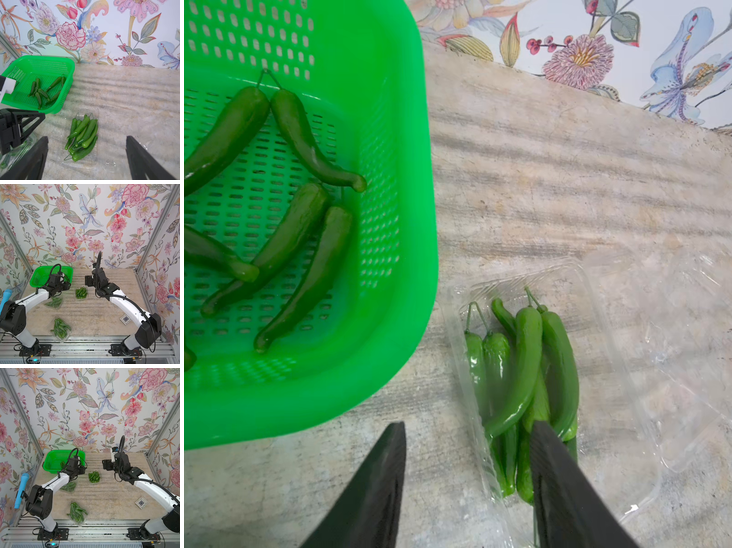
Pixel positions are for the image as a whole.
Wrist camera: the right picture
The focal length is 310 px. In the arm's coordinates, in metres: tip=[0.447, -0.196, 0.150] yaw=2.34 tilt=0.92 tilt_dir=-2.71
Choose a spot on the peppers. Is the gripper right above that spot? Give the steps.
Peppers: at (525, 379)
Spot straight below the gripper: (392, 417)
Error right in the image ≈ 0.077 m
Error up in the image ≈ 0.022 m
Image right, in the arm's axes = (cos(yaw), sin(yaw)) = (cos(2.34), sin(2.34)) = (-0.696, 0.718)
Image up, in the arm's axes = (-sin(yaw), cos(yaw)) = (-0.718, -0.696)
Move = error right × image right + error up × image up = 0.077 × (-0.696, 0.718) + 0.022 × (-0.718, -0.696) = (-0.069, 0.040) m
New position = tip + move = (0.447, -0.196) + (-0.069, 0.040) = (0.378, -0.156) m
Distance to move = √((-0.069)² + 0.040²) = 0.080 m
Lined up (within 0.02 m)? 0.080 ≥ 0.02, so no
